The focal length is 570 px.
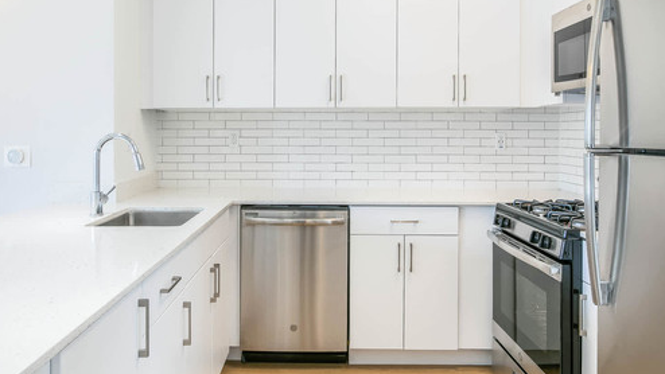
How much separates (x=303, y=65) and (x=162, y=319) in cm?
184

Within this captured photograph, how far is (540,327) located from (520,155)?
1419mm

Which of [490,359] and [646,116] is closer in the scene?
[646,116]

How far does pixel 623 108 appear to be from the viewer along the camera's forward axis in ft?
4.56

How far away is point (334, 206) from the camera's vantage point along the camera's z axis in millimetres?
3041

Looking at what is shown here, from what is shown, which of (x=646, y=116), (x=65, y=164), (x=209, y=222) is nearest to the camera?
(x=646, y=116)

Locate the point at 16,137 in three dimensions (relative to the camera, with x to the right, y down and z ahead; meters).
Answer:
(-1.54, -0.24, 2.88)

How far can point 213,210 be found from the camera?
264 cm

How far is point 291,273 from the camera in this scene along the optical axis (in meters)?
3.04

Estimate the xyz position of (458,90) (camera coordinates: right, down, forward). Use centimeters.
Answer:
(71, -54, 316)

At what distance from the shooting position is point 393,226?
3.02 m

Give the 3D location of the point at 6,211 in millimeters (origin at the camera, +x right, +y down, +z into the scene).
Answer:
(-1600, 120, 2911)

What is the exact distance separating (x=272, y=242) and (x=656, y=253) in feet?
6.79

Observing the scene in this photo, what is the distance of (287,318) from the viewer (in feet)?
10.1

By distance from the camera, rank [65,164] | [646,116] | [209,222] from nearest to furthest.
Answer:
[646,116]
[209,222]
[65,164]

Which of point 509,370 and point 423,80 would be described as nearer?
point 509,370

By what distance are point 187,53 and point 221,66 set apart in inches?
8.0

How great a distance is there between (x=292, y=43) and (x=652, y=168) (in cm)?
228

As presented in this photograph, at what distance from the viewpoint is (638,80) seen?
133 cm

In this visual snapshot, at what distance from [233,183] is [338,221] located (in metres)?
0.90

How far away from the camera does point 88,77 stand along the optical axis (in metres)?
2.86

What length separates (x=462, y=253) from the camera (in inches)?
119

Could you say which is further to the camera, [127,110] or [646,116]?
[127,110]
